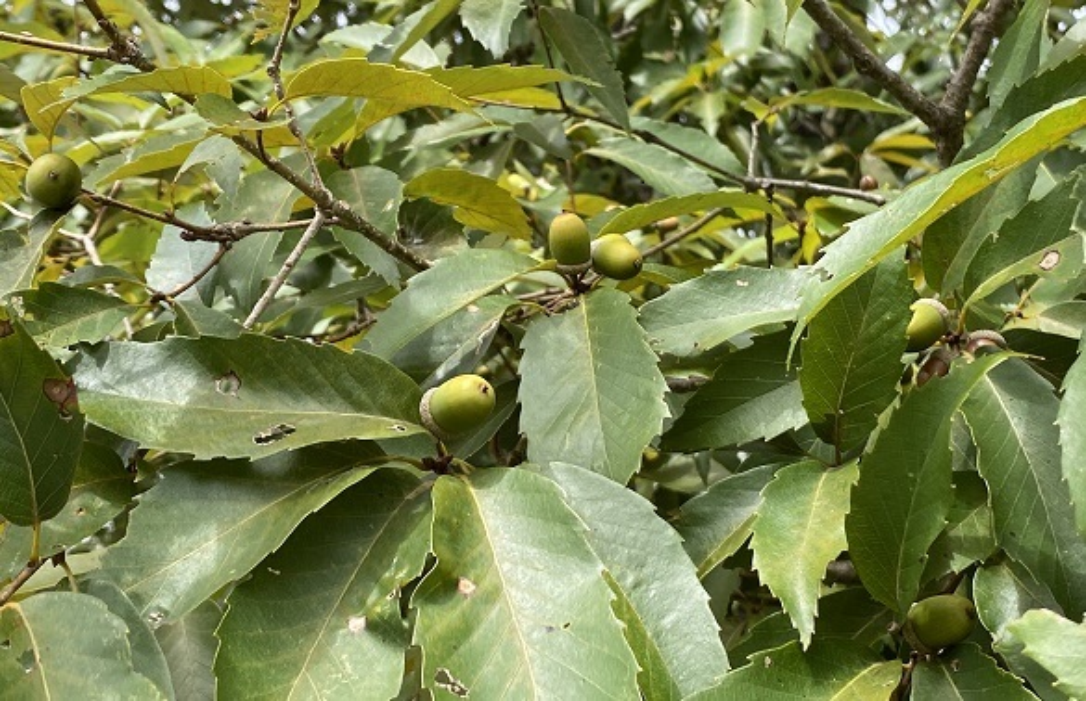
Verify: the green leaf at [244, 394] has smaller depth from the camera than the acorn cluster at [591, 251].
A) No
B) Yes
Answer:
B) Yes
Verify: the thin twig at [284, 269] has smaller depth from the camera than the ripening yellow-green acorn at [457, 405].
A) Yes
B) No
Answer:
B) No
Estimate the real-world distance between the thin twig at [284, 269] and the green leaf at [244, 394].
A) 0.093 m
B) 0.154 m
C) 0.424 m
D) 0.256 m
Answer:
A) 0.093 m
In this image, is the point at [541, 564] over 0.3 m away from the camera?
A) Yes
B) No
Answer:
A) Yes
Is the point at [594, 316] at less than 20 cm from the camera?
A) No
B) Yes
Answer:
A) No
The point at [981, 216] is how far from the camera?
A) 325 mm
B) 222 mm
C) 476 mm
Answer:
C) 476 mm
